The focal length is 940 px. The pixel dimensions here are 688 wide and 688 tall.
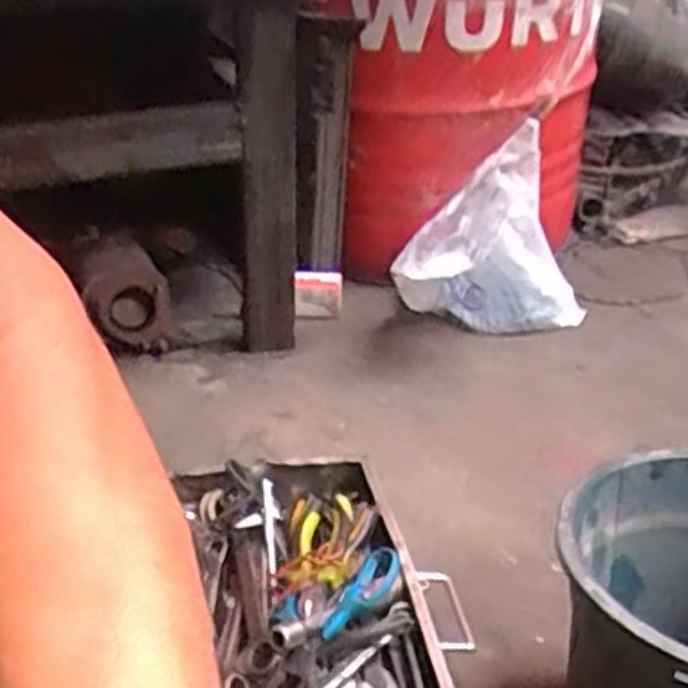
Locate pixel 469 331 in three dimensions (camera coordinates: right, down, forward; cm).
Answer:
(19.6, -1.8, 149.7)

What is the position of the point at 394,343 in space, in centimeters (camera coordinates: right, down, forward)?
(8.0, 0.0, 150.0)

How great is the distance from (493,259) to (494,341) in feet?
0.422

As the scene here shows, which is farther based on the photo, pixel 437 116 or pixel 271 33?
pixel 437 116

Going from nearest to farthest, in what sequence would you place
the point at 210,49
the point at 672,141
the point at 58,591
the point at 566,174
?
1. the point at 58,591
2. the point at 210,49
3. the point at 566,174
4. the point at 672,141

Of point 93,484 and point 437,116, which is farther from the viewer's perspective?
point 437,116

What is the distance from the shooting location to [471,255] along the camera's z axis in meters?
1.317

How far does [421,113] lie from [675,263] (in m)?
0.592

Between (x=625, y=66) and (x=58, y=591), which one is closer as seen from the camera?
(x=58, y=591)

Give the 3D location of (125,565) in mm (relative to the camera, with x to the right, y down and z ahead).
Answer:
(-64, 65, 268)

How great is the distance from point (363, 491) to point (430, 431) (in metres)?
0.289

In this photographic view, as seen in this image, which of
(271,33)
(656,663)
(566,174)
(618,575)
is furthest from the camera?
(566,174)

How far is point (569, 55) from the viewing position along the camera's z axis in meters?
1.491

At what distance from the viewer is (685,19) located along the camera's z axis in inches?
81.37

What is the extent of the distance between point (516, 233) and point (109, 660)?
125.4cm

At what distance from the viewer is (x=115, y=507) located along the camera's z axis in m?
0.277

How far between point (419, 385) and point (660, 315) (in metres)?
0.449

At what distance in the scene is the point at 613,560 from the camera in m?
0.845

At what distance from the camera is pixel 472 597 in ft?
3.312

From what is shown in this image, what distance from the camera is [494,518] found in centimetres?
109.7

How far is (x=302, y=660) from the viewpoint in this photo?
0.751 metres

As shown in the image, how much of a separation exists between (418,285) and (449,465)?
1.020ft

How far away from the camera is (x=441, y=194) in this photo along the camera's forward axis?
1.569 meters
